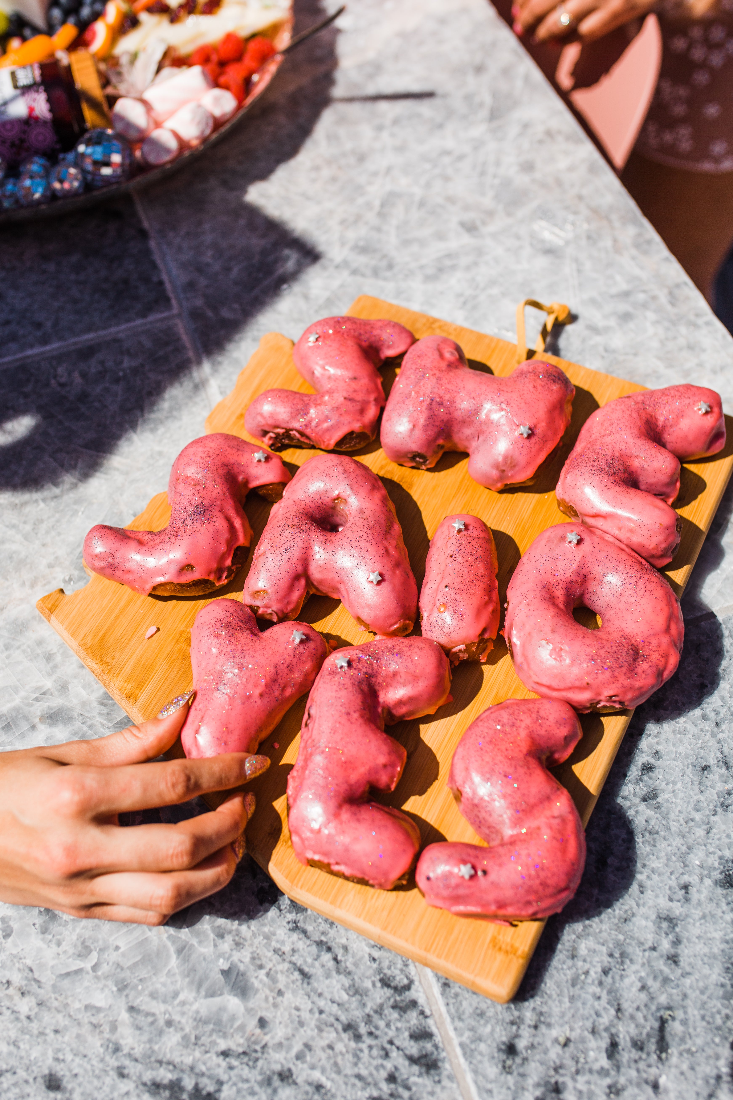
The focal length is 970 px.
* **the letter-shaped donut seen at (x=361, y=757) length:** 106 mm
* **the letter-shaped donut seen at (x=361, y=757) → the ring-shaped donut seen at (x=577, y=647) length:** 111 mm
* **width of the ring-shaped donut seen at (x=577, y=647) in scene:** 90 mm
* **deeper of the ring-shaped donut seen at (x=577, y=647) and the marshmallow seen at (x=177, y=92):** the marshmallow
